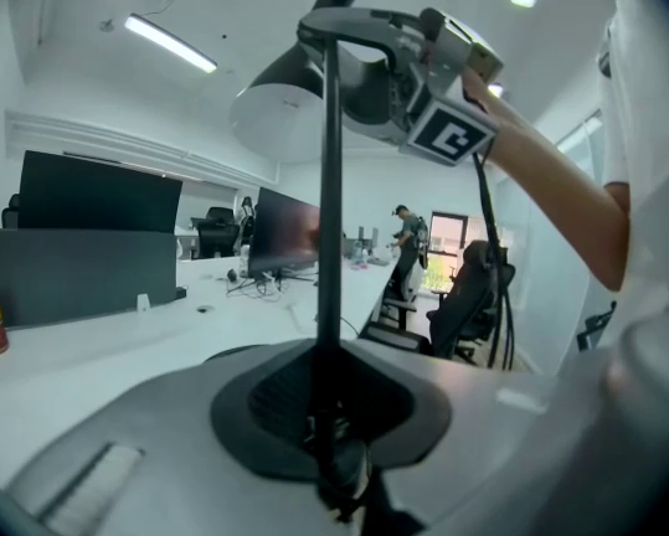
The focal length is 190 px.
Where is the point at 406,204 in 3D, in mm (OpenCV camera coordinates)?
(1587, -1376, 3818)

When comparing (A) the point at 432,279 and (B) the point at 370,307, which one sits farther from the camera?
(A) the point at 432,279

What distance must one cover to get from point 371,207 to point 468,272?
3.377 meters

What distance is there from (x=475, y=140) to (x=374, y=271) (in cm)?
171.2

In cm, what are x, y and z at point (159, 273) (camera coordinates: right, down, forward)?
(-58.8, 3.1, 48.4)

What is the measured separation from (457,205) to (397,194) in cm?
132.3

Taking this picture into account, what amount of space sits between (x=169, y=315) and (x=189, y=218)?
3715 millimetres

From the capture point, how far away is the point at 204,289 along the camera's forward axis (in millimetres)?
742

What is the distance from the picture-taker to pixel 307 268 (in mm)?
1482

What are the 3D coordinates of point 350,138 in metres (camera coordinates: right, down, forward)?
(0.404, -2.947, 3.682)

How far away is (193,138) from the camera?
2.338 meters

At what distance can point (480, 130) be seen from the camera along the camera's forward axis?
0.338 ft

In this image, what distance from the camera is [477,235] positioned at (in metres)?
3.506

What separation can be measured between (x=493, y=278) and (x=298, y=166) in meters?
4.909

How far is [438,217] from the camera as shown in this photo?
12.324 ft

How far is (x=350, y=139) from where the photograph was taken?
3690 mm

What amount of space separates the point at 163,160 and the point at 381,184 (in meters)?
4.349

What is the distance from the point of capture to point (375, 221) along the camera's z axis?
13.326ft

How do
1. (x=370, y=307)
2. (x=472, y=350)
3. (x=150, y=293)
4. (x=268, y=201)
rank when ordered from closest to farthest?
(x=150, y=293), (x=268, y=201), (x=370, y=307), (x=472, y=350)

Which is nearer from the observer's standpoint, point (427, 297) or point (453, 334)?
point (453, 334)

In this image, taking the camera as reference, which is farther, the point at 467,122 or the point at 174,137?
the point at 174,137

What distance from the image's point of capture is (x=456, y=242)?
3728 mm

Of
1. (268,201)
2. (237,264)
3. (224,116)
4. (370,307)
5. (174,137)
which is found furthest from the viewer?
(224,116)
